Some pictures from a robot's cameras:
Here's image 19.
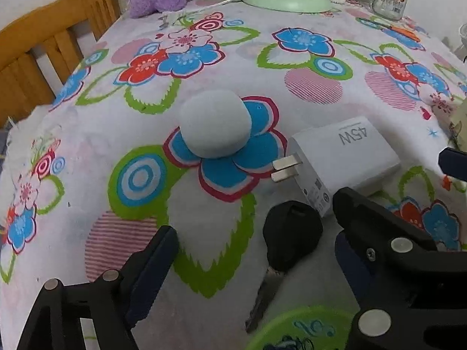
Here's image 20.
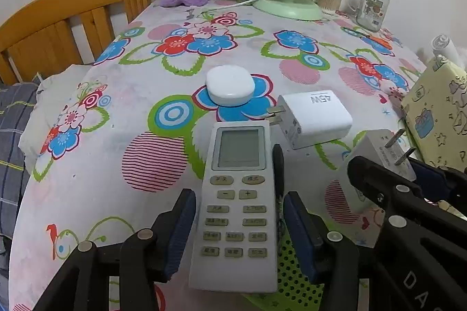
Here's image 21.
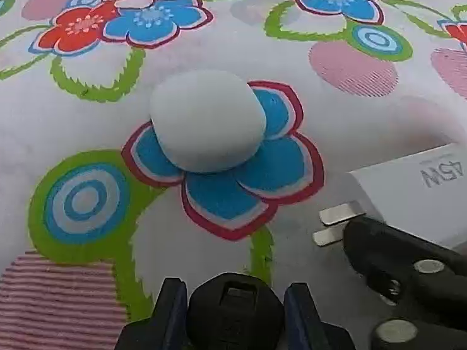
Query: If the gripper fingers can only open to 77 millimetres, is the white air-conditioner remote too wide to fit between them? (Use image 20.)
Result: No.
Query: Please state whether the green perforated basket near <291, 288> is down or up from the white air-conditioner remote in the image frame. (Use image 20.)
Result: down
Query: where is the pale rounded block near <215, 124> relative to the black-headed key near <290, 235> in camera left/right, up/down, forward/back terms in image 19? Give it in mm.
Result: left by 43, up by 61 and forward by 28
